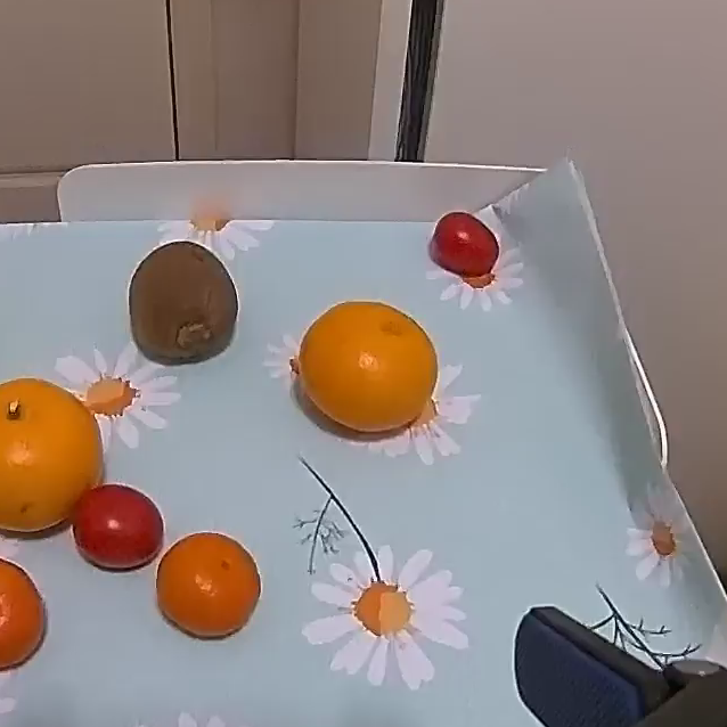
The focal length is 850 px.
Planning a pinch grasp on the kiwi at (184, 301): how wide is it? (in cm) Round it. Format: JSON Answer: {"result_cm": 5}
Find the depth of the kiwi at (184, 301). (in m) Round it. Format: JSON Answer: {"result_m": 0.37}
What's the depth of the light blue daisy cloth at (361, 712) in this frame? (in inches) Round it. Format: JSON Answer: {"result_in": 11}
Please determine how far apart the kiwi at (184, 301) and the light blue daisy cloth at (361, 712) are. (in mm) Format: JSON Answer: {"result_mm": 191}
